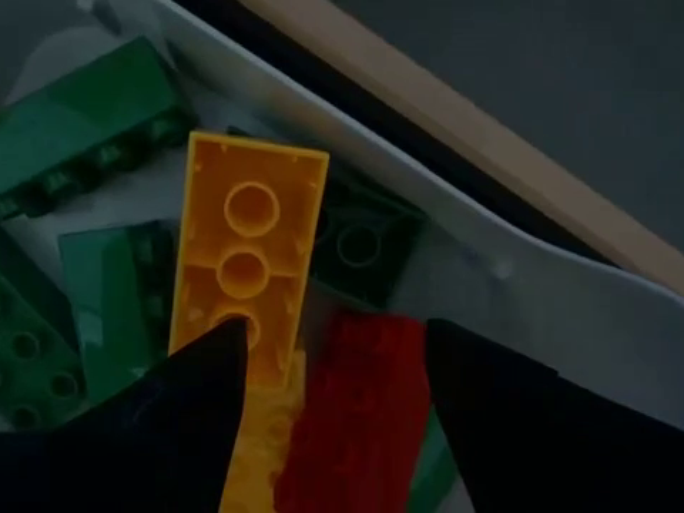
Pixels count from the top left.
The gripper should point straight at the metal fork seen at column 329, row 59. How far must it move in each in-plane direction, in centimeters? not in frame
In the wrist camera, up or down from the end effector centerline, how far is the long orange-yellow block seen at column 242, row 234, in centimeters? up by 2.3
